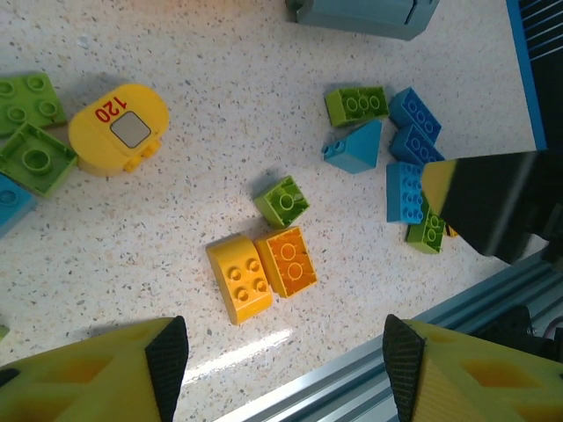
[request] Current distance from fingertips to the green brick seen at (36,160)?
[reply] roughly 18.9 cm
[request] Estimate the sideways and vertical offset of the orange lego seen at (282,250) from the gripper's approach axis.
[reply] The gripper should go 0.3 cm left and 7.7 cm down.
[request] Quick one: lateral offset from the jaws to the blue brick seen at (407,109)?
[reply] From here, 13.1 cm right.
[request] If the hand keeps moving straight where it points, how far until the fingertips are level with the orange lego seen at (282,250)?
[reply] 15.8 cm ahead.
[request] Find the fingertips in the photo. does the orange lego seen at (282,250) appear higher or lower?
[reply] The orange lego seen at (282,250) is higher in the photo.
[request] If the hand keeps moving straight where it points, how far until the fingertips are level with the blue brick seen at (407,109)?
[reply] 31.6 cm ahead.
